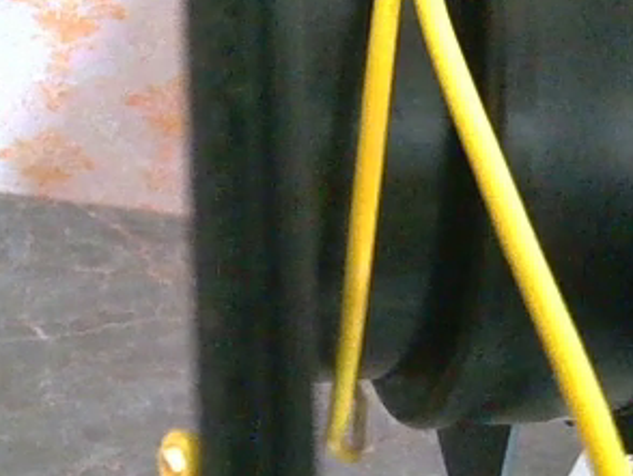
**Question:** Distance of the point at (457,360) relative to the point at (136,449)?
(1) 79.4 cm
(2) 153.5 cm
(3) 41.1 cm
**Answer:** (3) 41.1 cm

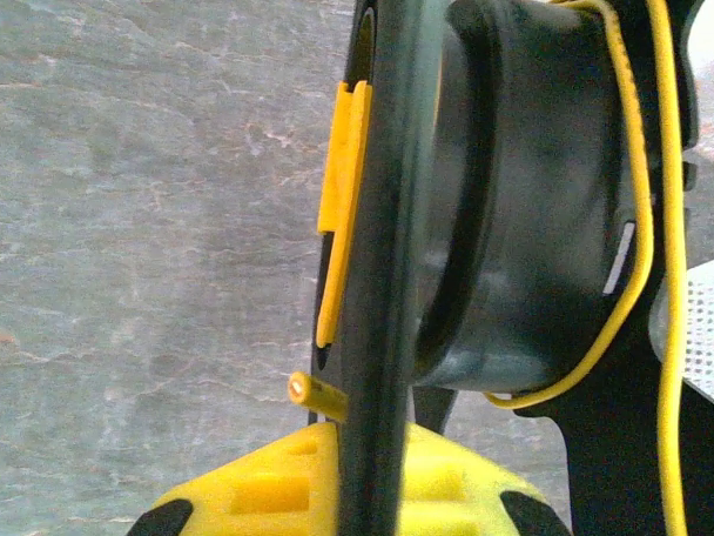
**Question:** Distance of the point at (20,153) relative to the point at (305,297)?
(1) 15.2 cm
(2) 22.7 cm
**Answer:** (2) 22.7 cm

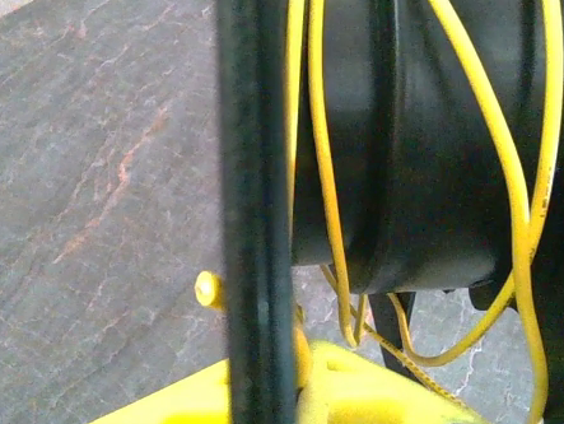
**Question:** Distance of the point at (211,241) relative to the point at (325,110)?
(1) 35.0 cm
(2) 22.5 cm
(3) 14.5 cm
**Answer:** (1) 35.0 cm

